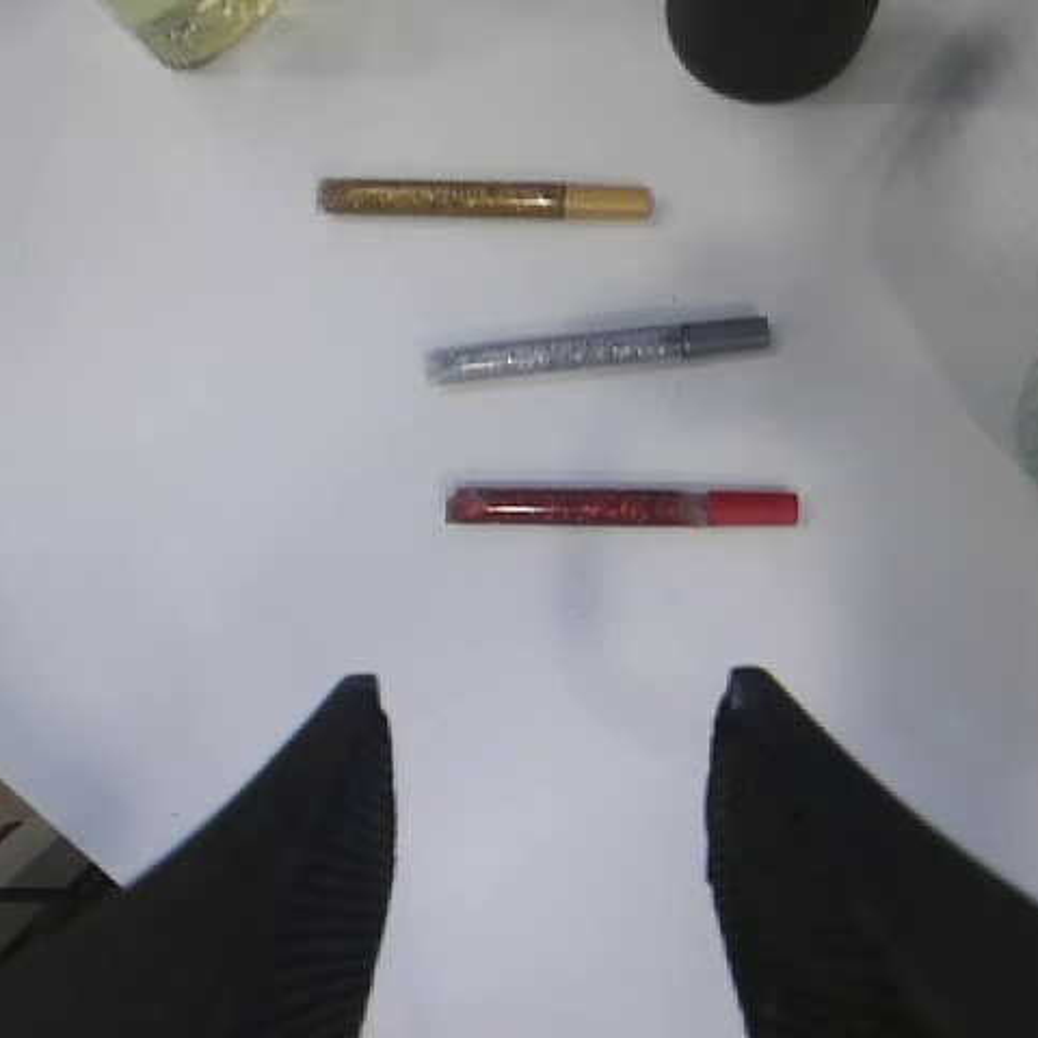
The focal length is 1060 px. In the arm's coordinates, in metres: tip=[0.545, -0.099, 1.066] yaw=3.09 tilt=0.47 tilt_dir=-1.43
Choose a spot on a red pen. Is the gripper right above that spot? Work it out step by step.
Red pen: at (621, 509)
Spot straight below the gripper: (604, 570)
Gap right in the picture ≈ 0.007 m
Gap up in the picture ≈ 0.023 m
Picture right, in the arm's axes = (cos(yaw), sin(yaw)) = (cos(3.09), sin(3.09)) = (-0.999, 0.052)
Picture up, in the arm's axes = (-sin(yaw), cos(yaw)) = (-0.052, -0.999)
Move = gap right × picture right + gap up × picture up = 0.007 × (-0.999, 0.052) + 0.023 × (-0.052, -0.999) = (-0.008, -0.023) m
Target = tip + move = (0.545, -0.099) + (-0.008, -0.023) = (0.537, -0.122) m
Length of the move = √((-0.008)² + (-0.023)²) = 0.024 m
Lined up (within 0.02 m)? 0.024 ≥ 0.02, so no
